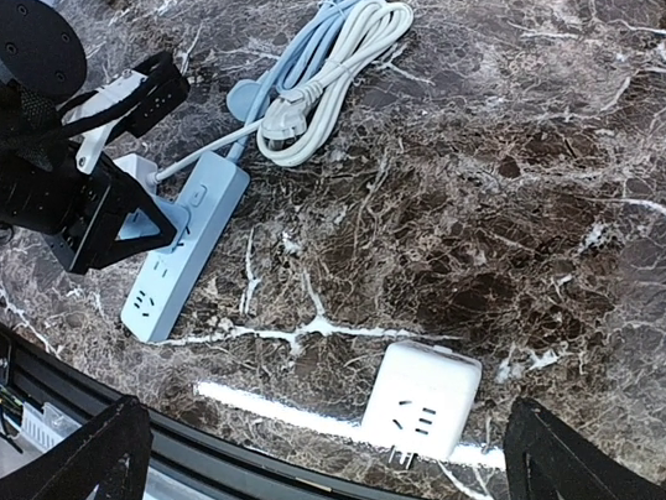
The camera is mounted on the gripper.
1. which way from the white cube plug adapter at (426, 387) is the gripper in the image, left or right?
Left
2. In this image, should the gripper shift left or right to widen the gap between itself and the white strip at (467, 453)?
Left
